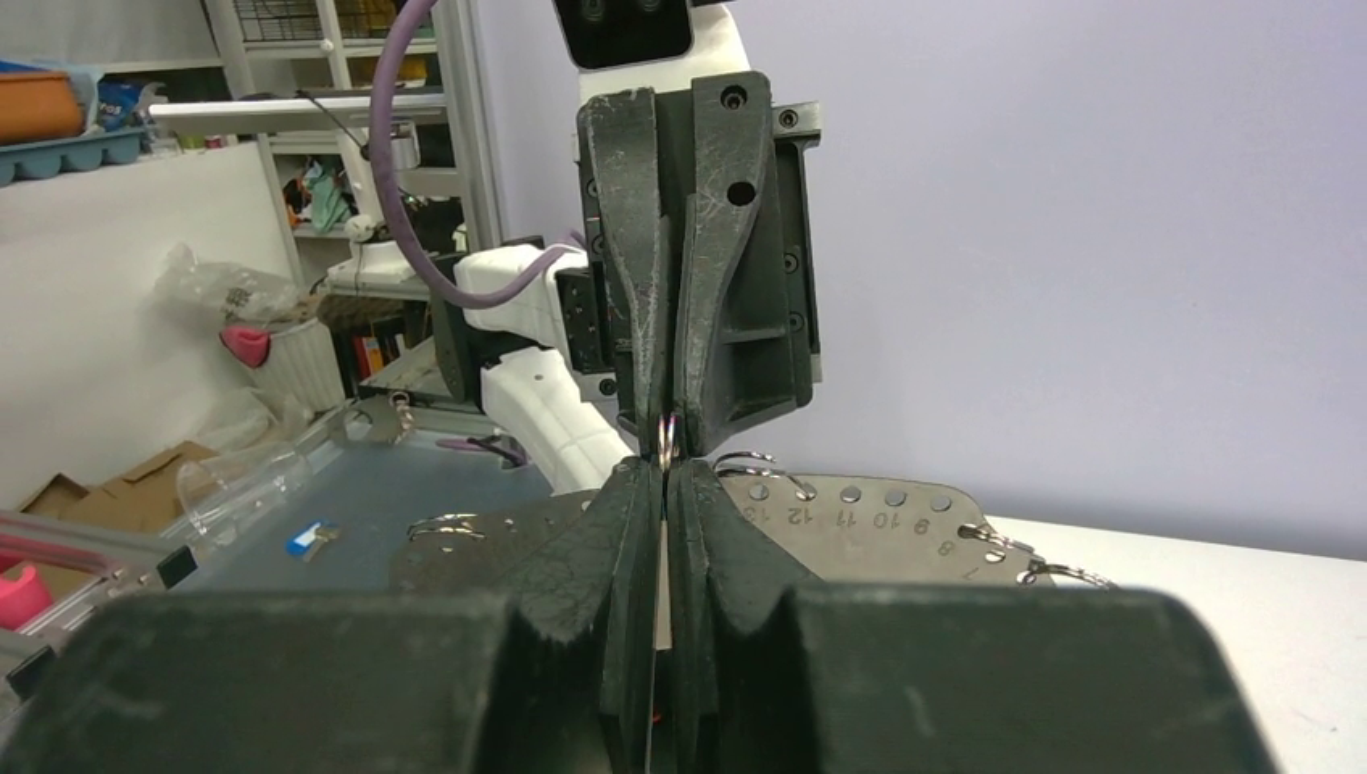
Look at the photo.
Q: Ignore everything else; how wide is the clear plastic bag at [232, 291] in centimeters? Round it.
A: 19 cm
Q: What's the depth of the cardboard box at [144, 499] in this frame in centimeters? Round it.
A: 205 cm
